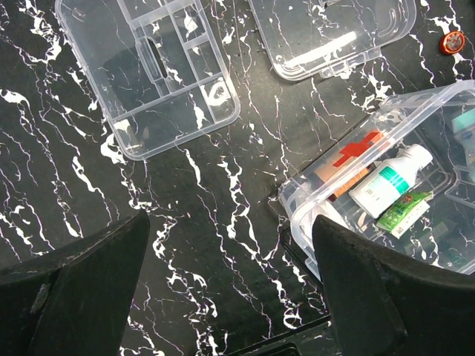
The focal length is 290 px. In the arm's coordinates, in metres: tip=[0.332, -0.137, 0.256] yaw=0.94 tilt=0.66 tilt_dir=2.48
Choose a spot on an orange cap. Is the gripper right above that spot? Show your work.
Orange cap: pixel (453, 42)
Going straight down, the gripper lands at: (227, 156)
Gap right in the image ≈ 0.269 m
Gap up in the image ≈ 0.140 m
Image right, in the arm's axes = (cos(yaw), sin(yaw)) = (cos(0.94), sin(0.94)) = (0.590, 0.808)
Image up, in the arm's axes = (-sin(yaw), cos(yaw)) = (-0.808, 0.590)
Move = gap right * image right + gap up * image up = 0.269 * (0.590, 0.808) + 0.140 * (-0.808, 0.590) = (0.046, 0.300) m
New position = tip + move = (0.332, -0.137) + (0.046, 0.300) = (0.378, 0.163) m
Distance to move = sqrt(0.046^2 + 0.300^2) = 0.304 m
Lined up (within 0.02 m)? 0.304 >= 0.02, so no
